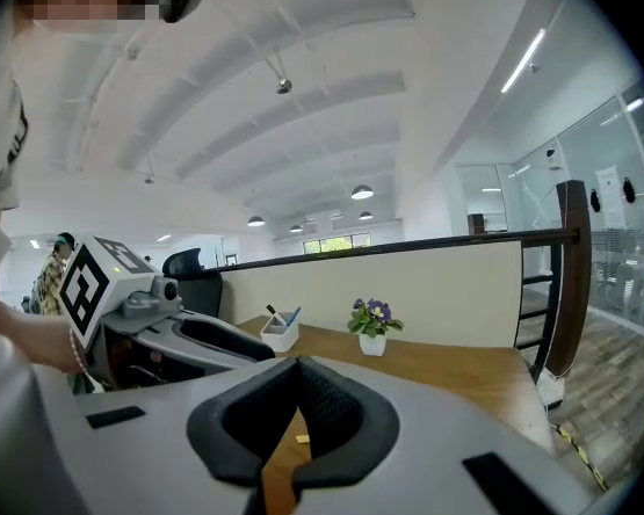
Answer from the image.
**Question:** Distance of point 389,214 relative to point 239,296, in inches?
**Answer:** 229.4in or so.

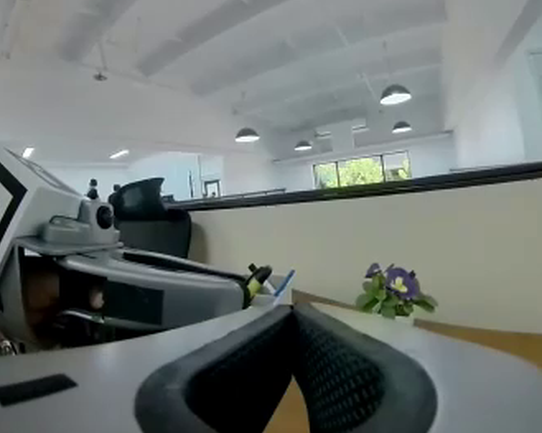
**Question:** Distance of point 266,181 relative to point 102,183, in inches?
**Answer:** 142.4in or so.

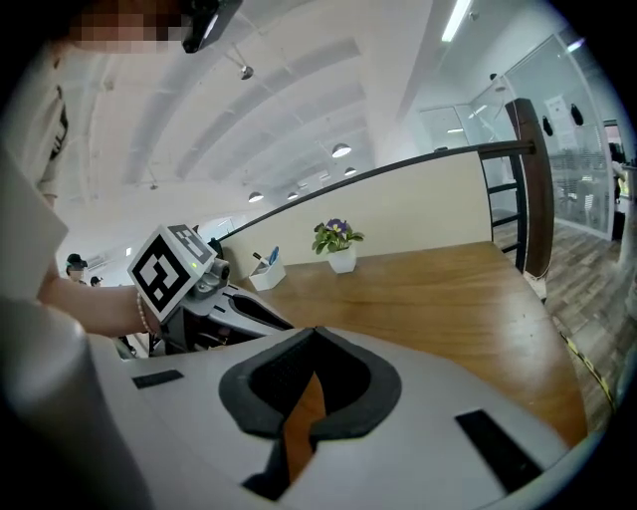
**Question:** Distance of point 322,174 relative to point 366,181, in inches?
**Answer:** 230.0in or so.

